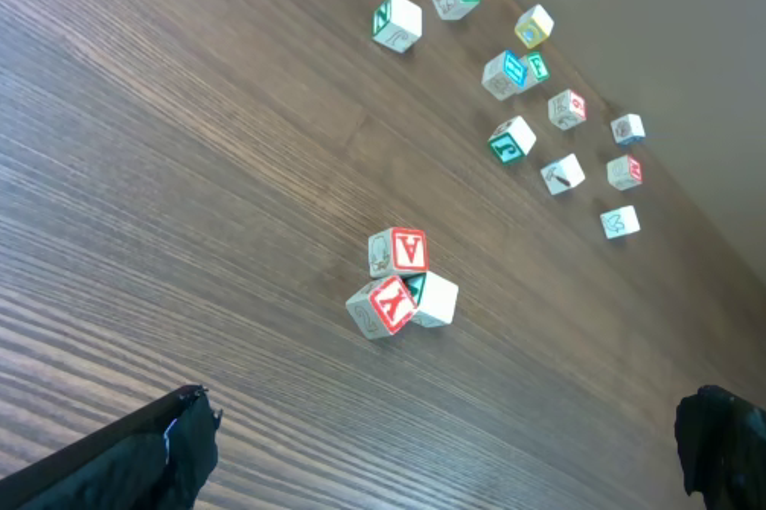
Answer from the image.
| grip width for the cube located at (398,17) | 40 mm. |
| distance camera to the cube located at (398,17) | 391 mm. |
